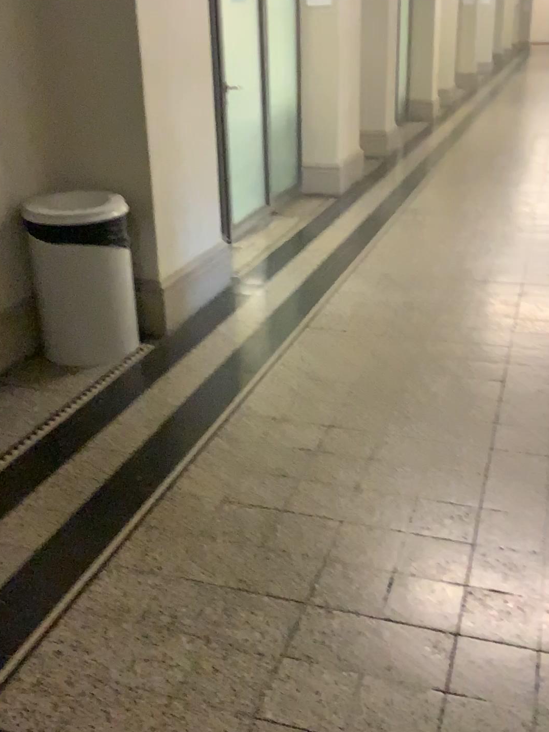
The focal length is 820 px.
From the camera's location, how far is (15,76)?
358 cm

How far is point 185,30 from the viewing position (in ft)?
13.2

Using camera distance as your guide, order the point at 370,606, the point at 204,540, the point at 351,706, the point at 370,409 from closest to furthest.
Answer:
the point at 351,706
the point at 370,606
the point at 204,540
the point at 370,409

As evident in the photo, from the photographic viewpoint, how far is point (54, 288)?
368cm

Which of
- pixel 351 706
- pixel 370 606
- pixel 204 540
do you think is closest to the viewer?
pixel 351 706

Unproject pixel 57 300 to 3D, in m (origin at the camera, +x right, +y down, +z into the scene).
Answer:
(-0.98, -0.29, 3.70)

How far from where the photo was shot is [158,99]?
12.8 feet

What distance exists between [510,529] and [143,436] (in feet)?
4.55

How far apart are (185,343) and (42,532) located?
1586mm

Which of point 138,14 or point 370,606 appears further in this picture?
point 138,14

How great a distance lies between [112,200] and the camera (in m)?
3.72

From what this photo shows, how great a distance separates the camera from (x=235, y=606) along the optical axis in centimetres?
225

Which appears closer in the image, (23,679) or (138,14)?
(23,679)

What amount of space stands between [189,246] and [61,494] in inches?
76.3

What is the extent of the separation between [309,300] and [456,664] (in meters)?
2.71

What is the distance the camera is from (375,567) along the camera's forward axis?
2388 mm

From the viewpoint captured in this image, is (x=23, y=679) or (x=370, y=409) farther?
(x=370, y=409)

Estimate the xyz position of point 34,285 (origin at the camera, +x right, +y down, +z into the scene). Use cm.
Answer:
(-110, -37, 376)

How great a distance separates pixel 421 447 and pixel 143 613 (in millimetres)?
1234

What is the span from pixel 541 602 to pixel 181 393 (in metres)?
1.75

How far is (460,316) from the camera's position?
4.22m

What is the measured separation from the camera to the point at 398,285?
4.70 metres

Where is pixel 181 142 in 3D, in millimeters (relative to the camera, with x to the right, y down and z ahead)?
(-475, -1143, 4155)
